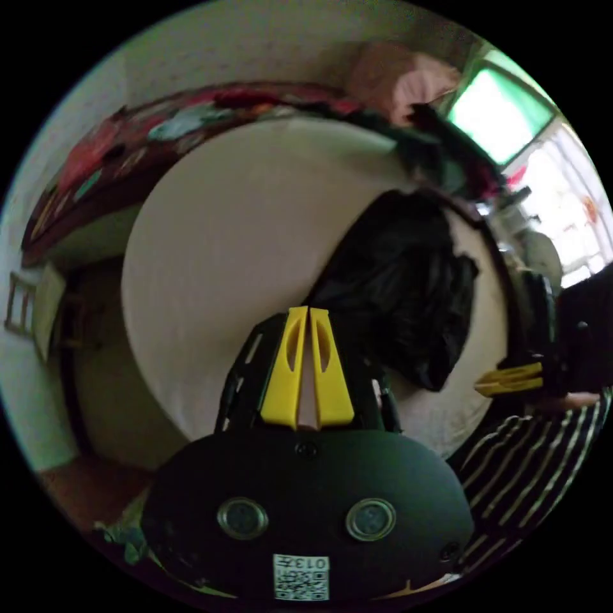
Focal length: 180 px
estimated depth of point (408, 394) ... 233 mm
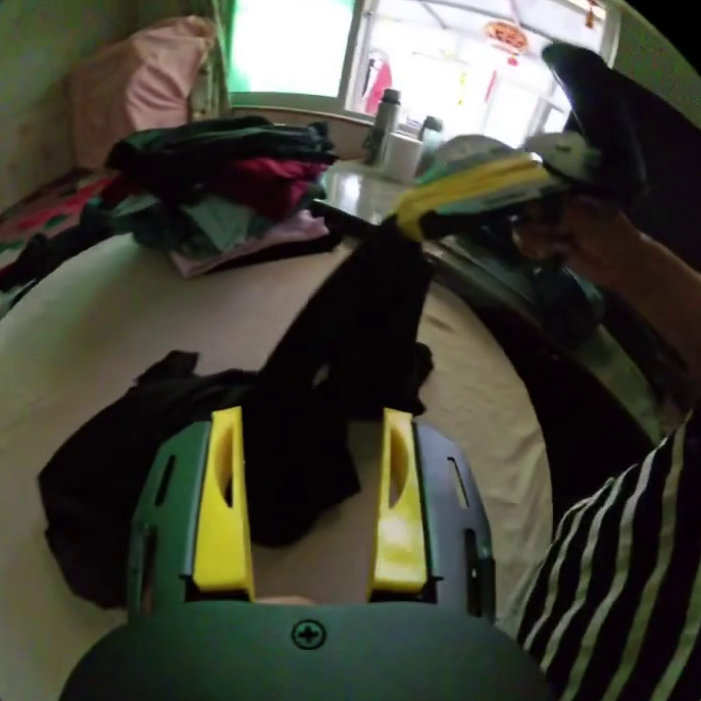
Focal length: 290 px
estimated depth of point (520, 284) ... 527 mm
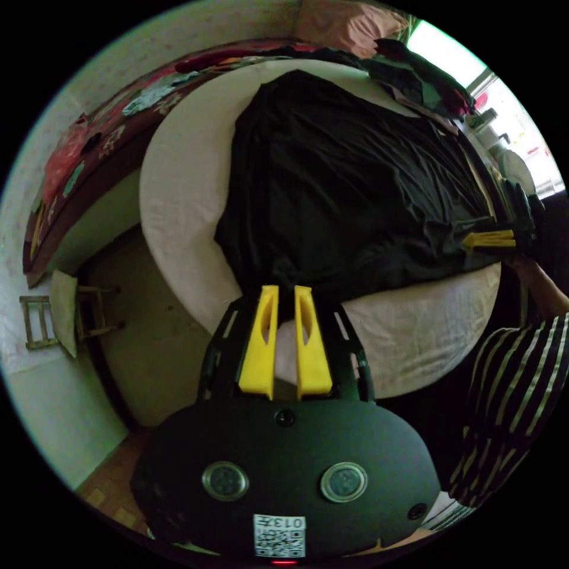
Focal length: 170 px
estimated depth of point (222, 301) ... 179 mm
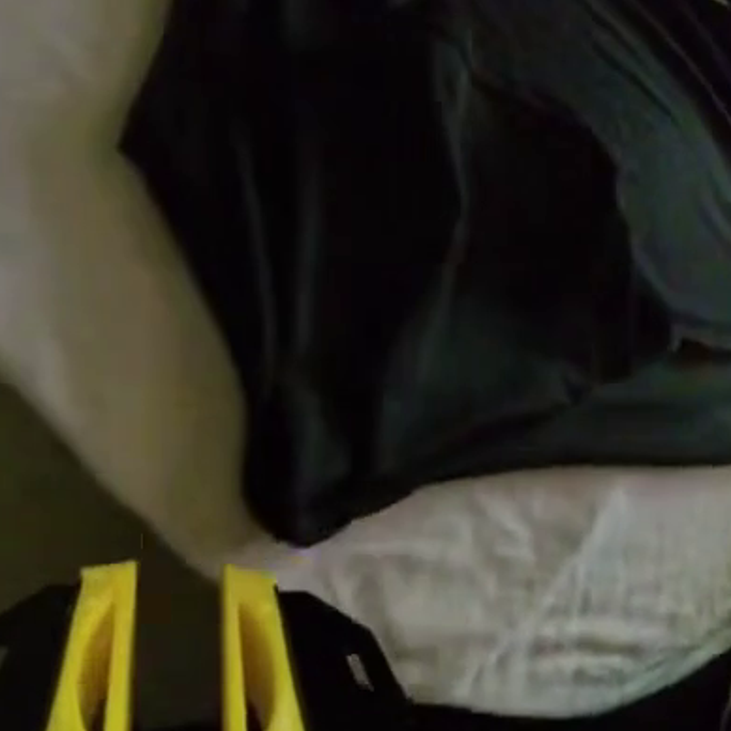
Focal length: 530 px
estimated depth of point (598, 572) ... 297 mm
